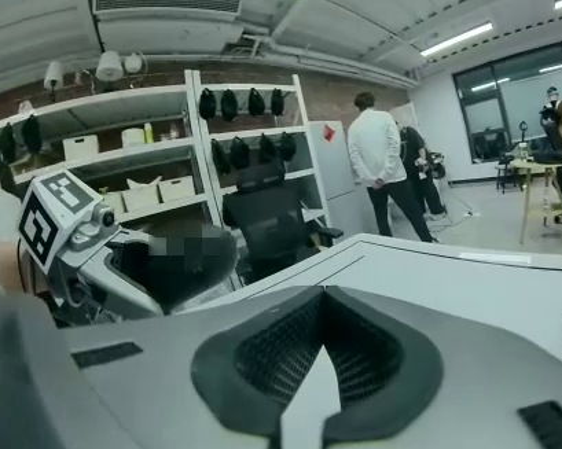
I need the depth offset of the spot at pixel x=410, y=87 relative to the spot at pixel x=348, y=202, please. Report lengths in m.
Just about 1.26 metres.

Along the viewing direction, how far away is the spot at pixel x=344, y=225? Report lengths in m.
Its depth is about 2.22 metres.

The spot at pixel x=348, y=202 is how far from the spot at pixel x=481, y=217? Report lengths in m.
1.72 metres or so.

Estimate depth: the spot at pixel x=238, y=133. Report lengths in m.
The depth is 1.60 metres.

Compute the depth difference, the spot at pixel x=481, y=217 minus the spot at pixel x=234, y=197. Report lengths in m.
Around 0.38 metres, I think.

